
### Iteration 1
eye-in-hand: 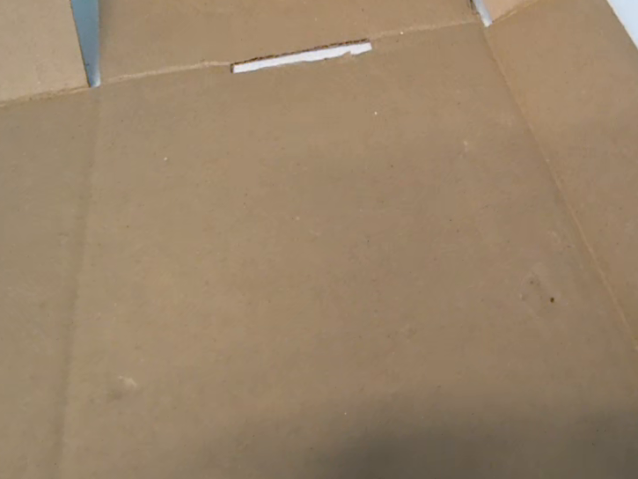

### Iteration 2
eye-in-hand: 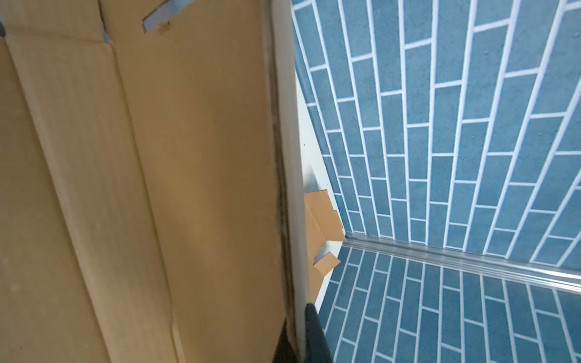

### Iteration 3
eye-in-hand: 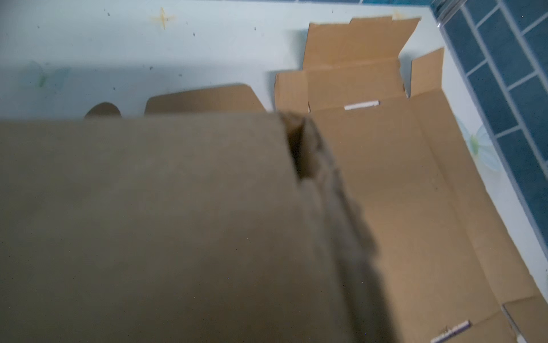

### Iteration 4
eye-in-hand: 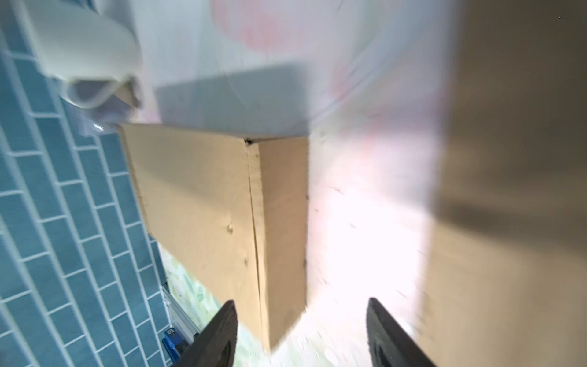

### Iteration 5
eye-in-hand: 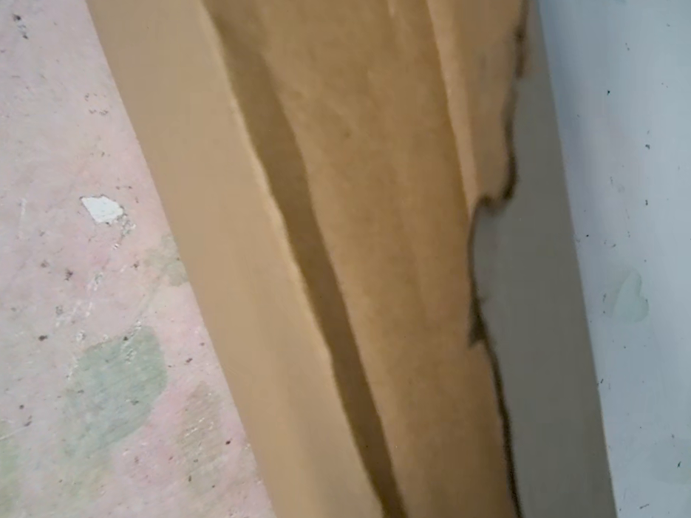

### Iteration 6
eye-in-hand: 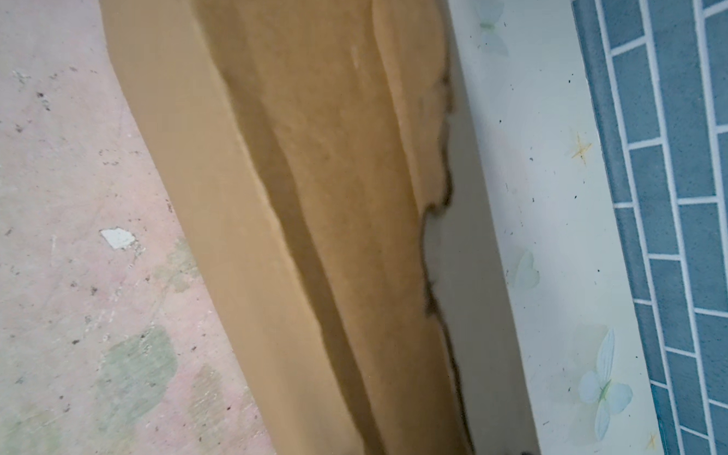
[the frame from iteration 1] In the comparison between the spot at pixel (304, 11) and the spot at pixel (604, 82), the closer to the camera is the spot at pixel (604, 82).
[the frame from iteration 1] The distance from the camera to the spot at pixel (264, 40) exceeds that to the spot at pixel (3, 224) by 3.6 centimeters.
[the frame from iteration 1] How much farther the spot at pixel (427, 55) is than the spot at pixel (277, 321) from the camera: 6.0 centimeters.
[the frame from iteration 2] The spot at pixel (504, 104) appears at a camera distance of 32.2 centimeters.
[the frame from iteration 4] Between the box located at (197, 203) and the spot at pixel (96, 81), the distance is 29.1 centimeters.
